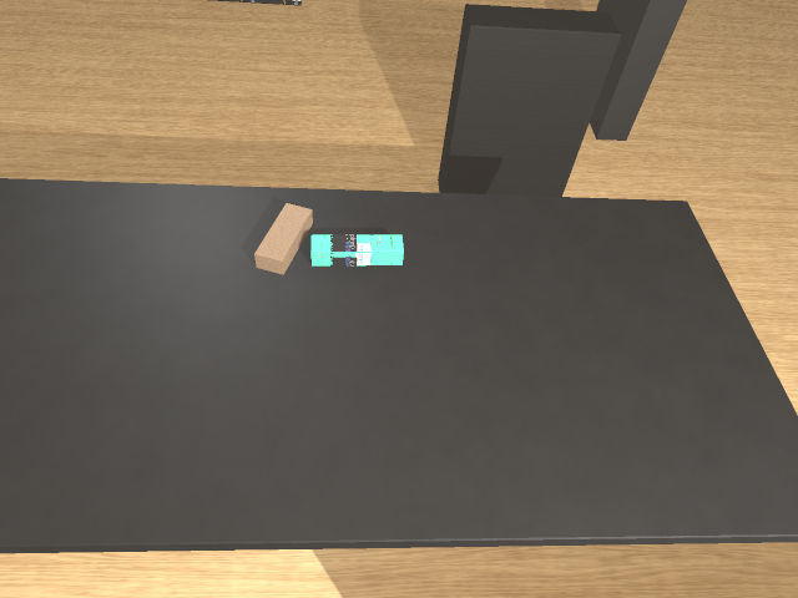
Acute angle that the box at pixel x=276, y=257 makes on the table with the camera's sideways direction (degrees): 74
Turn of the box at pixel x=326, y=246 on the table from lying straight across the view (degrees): 4
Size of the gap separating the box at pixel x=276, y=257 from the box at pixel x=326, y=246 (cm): 2.4
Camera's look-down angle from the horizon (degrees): 50
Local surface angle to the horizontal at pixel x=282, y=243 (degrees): 1
